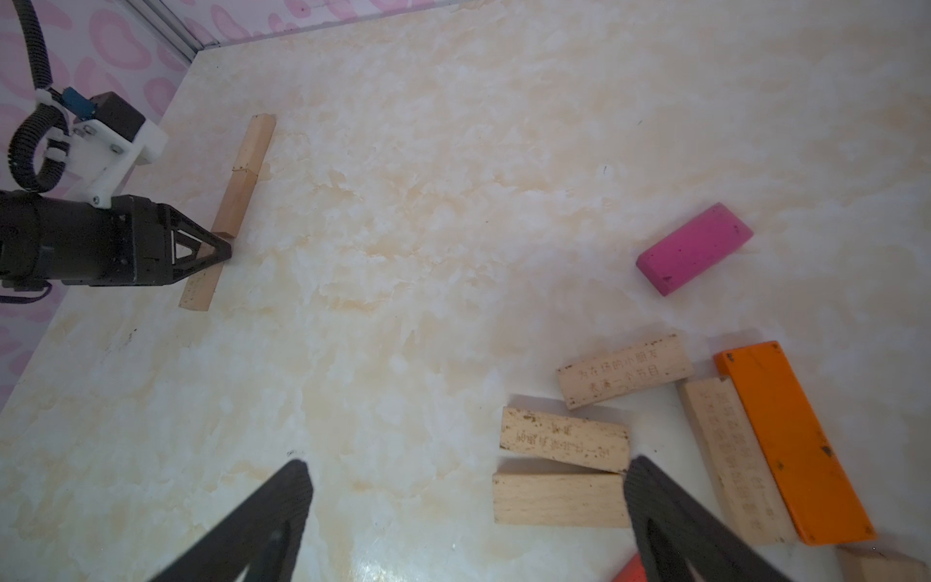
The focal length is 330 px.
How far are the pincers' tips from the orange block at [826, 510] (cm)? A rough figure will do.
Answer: About 19 cm
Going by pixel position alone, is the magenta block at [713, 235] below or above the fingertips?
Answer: Above
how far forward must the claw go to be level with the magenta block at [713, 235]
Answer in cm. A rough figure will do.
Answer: About 14 cm
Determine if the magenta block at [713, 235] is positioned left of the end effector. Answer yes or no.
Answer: No
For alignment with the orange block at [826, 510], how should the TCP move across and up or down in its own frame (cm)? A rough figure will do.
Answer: Right 18 cm, then down 7 cm
